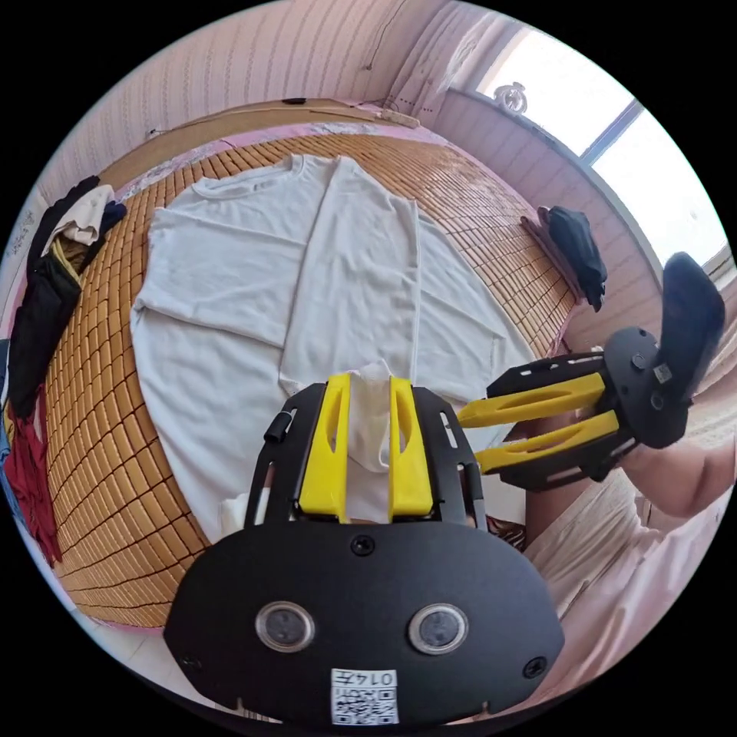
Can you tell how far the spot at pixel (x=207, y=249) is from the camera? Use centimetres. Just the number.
22.7

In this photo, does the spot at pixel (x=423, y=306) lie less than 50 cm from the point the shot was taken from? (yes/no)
yes

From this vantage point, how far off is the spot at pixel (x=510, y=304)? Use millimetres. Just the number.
344

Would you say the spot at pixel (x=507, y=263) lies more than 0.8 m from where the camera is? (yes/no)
no

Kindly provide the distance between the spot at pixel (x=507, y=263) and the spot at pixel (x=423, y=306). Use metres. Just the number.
0.297

